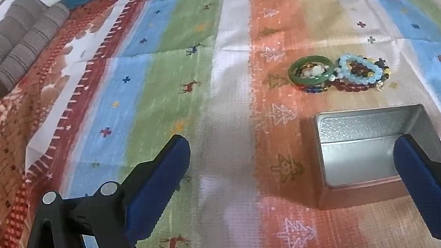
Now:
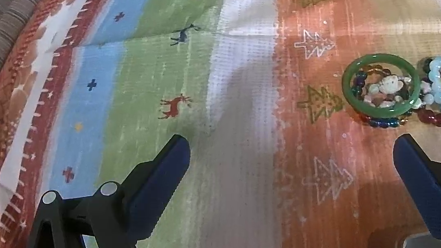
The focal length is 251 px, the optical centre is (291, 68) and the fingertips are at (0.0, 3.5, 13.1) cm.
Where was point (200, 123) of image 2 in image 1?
[206, 94]
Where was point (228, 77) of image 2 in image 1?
[222, 70]
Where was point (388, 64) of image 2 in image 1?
[316, 62]
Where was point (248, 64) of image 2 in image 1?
[234, 64]
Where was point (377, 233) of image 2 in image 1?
[312, 144]
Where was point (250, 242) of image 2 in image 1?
[236, 147]
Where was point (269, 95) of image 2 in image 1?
[246, 78]
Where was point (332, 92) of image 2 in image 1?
[282, 76]
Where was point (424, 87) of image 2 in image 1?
[337, 69]
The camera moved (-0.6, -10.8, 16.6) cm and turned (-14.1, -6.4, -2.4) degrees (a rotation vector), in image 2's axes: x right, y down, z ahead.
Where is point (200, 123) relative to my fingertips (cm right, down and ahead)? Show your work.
Match in image 1: (206, 94)
Lens distortion: small
Corrected for the turn = (206, 94) rotated by (14.1, 6.4, 2.4) degrees = (236, 29)
Shift in y = 29 − 123 = -94 px
Pixels from centre = 29 − 68 = -39 px
Depth = (focal length × move down − pixels from centre × move ahead) ÷ shift = (251 × (-10.8) − (-39) × 16.6) ÷ (-94) = (-2710.8 − (-647.4)) ÷ (-94) = -2063.4 ÷ (-94) = 22.0 cm
Right of the camera ≈ -8.5 cm
Down from the camera ≈ 5.2 cm
From the fingertips = (right, down, depth) − fingertips = (-8.5, 5.2, 22.0) − (0.0, 3.5, 13.1) = (-8.5, 1.7, 8.9) cm
Between the fingers? no
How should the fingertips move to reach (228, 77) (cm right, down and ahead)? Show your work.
Match in image 1: (222, 70)
Lens distortion: small
Corrected for the turn = (222, 70) rotated by (14.1, 6.4, 2.4) degrees = (251, 5)
Shift in y = 5 − 77 = -72 px
Pixels from centre = 5 − 68 = -63 px
Depth = (focal length × move down − pixels from centre × move ahead) ÷ shift = (251 × (-10.8) − (-63) × 16.6) ÷ (-72) = (-2710.8 − (-1045.8)) ÷ (-72) = -1665 ÷ (-72) = 23.1 cm
Right of the camera ≈ -6.0 cm
Down from the camera ≈ 0.9 cm
From the fingertips = (right, down, depth) − fingertips = (-6.0, 0.9, 23.1) − (0.0, 3.5, 13.1) = (-6.0, -2.6, 10.0) cm
Between the fingers? no
